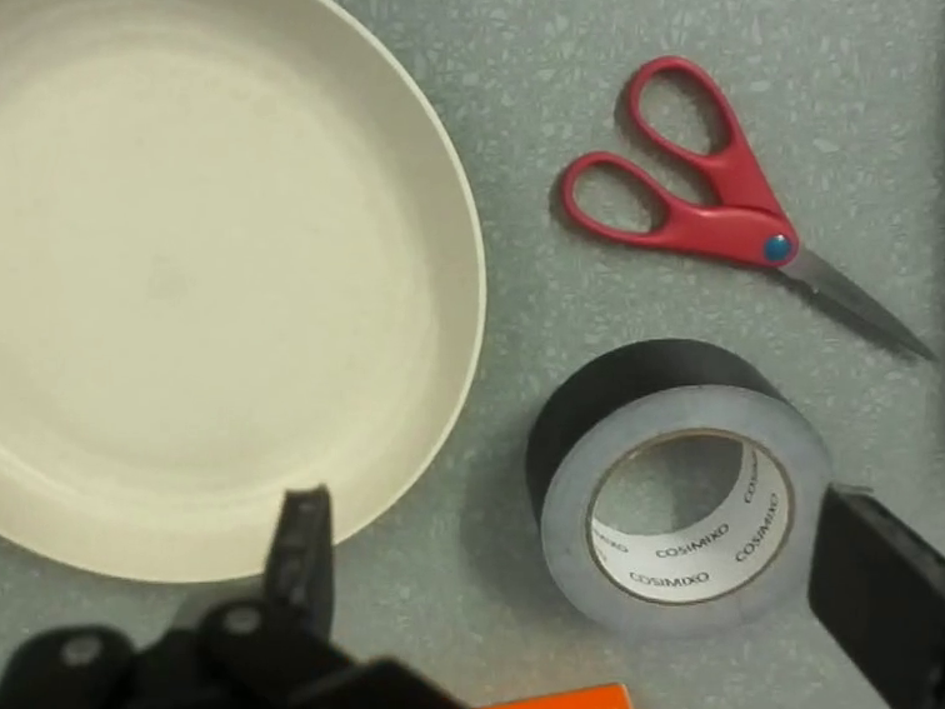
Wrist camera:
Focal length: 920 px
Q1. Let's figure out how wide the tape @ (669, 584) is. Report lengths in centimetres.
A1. 11.2 cm

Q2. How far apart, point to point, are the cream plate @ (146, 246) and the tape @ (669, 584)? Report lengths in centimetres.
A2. 25.9 cm

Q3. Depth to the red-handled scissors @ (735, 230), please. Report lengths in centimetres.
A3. 35.8 cm

